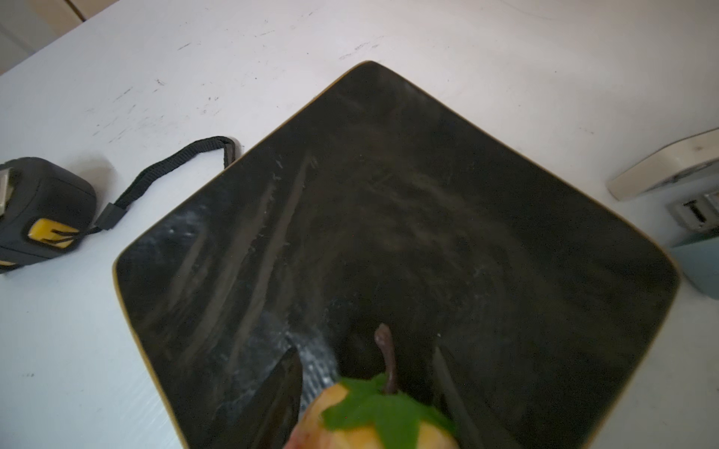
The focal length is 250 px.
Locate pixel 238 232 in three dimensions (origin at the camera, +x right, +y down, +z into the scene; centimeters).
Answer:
(-7.2, 0.8, 14.1)

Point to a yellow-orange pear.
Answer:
(361, 427)

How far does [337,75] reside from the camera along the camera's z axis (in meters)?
0.207

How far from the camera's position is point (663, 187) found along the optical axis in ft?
0.453

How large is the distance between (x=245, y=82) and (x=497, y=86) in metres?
0.203

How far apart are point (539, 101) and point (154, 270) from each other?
25.8cm

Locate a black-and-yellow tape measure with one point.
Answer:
(39, 210)

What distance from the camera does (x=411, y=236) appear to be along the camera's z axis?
0.132 m

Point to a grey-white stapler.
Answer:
[676, 170]

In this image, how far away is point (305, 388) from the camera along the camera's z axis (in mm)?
110

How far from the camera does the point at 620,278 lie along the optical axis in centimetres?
11.1

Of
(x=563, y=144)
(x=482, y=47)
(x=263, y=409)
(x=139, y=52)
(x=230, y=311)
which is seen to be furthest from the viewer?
(x=139, y=52)

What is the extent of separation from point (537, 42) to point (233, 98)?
9.76 inches

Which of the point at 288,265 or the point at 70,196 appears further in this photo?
the point at 70,196

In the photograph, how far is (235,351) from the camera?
0.387ft

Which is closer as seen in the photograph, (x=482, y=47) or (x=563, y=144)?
(x=563, y=144)

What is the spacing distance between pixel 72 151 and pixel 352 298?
26.0 cm

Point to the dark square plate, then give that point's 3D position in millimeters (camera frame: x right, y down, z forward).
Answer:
(389, 213), at (12, -2, 139)

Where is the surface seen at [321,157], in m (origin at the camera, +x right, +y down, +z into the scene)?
(-0.028, -0.035, 0.156)

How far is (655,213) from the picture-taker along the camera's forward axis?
136mm

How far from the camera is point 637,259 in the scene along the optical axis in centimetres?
11.2
